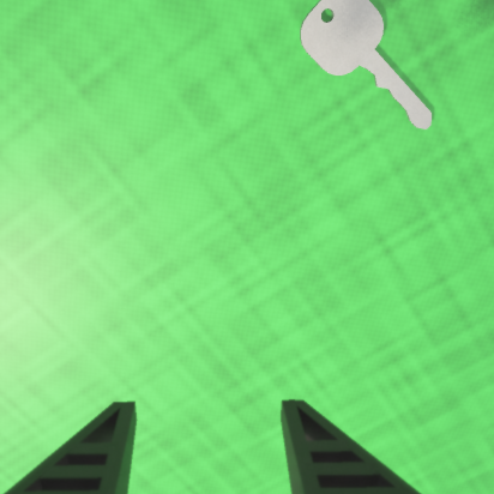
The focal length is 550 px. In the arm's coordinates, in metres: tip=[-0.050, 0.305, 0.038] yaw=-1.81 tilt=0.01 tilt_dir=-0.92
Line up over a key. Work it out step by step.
Key: at (356, 47)
Going straight down, the gripper lands at: (204, 220)
Error right in the picture ≈ 0.049 m
Error up in the picture ≈ 0.059 m
Picture right, in the arm's axes = (cos(yaw), sin(yaw)) = (cos(-1.81), sin(-1.81)) = (-0.237, -0.972)
Picture up, in the arm's axes = (-sin(yaw), cos(yaw)) = (0.972, -0.237)
Move = error right · picture right + error up · picture up = 0.049 · (-0.237, -0.972) + 0.059 · (0.972, -0.237) = (0.046, -0.062) m
Goal = tip + move = (-0.050, 0.305) + (0.046, -0.062) = (-0.004, 0.243) m
Distance to move = √(0.046² + (-0.062)²) = 0.077 m
Lined up before moving (within 0.02 m)? 0.077 ≥ 0.02, so no
